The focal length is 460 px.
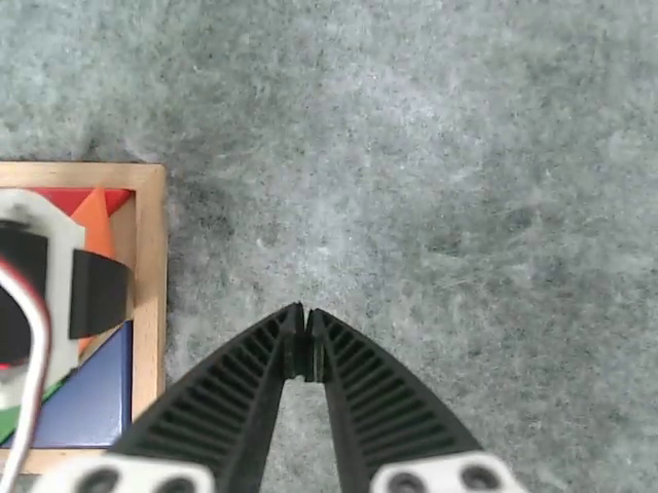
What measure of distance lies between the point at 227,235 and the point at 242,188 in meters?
0.021

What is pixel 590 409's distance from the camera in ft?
0.632

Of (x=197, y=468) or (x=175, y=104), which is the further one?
(x=175, y=104)

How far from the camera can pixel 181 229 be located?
7.58 inches

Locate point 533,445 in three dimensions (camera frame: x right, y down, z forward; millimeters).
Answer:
(80, 82, 192)

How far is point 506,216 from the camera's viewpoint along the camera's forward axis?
0.194 m

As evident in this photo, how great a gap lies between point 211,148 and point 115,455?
0.141 m

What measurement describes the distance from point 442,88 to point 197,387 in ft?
0.516

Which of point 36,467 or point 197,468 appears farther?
point 36,467

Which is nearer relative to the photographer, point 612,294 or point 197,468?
point 197,468

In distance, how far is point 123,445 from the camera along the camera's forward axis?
77 millimetres

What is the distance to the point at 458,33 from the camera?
197 millimetres

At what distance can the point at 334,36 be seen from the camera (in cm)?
19.6

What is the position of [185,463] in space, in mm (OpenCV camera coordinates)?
(-25, 35, 76)

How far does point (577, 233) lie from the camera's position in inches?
7.62

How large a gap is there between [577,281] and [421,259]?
65 mm

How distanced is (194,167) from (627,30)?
0.631 ft

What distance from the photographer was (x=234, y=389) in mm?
96

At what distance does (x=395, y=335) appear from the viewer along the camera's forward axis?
0.193 meters

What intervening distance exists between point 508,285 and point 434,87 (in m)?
0.088

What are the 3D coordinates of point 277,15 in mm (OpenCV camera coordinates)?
(-26, -98, 196)
